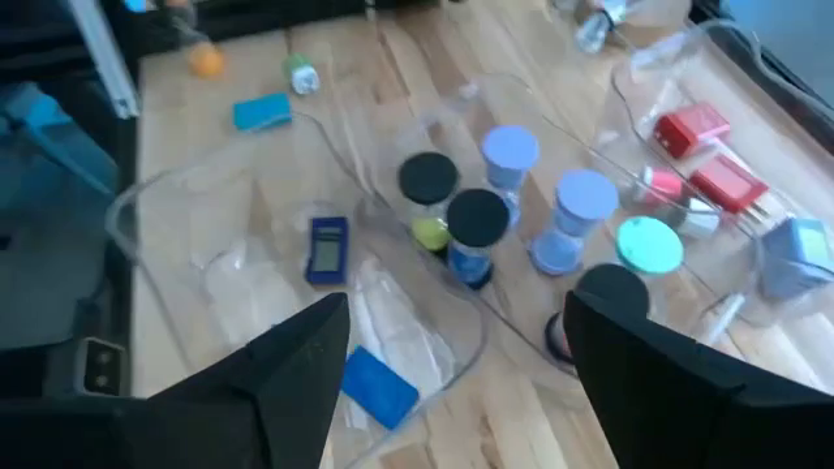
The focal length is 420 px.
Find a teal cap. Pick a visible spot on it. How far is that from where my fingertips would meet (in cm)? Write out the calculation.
Where the fingertips would meet: at (465, 307), depth ≈ 10.9 cm
Teal cap: at (649, 246), depth ≈ 28.8 cm
Forward = object depth − fingertip depth = 28.8 − 10.9 = 17.9 cm
Right of the fingertips ≈ 14.3 cm
Down from the fingertips ≈ -1.1 cm
Total distance = √(forward² + right² + down²) = √(17.9² + 14.3² + (-1.1)²) = 22.9 cm
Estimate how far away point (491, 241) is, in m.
0.290
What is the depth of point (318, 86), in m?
0.521
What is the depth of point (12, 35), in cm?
55.3
